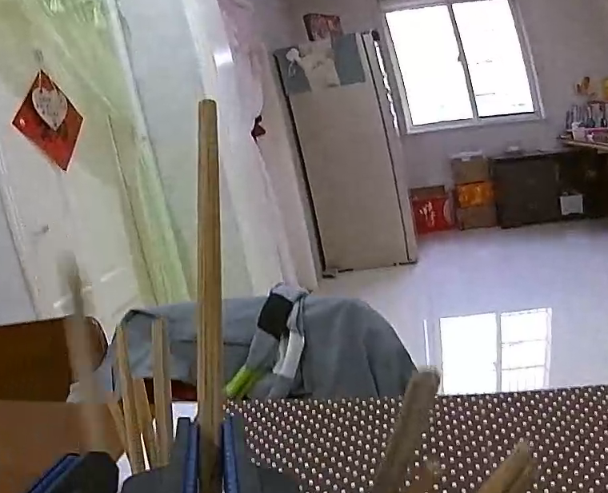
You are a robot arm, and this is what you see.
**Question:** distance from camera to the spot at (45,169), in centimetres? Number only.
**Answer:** 162.4

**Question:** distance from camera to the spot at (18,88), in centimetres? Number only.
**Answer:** 148.2

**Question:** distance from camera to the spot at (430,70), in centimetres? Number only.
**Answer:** 382.8

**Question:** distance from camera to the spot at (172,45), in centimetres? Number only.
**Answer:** 211.1

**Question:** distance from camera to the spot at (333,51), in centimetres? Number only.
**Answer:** 322.2

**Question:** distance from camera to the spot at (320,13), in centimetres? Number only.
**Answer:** 351.4

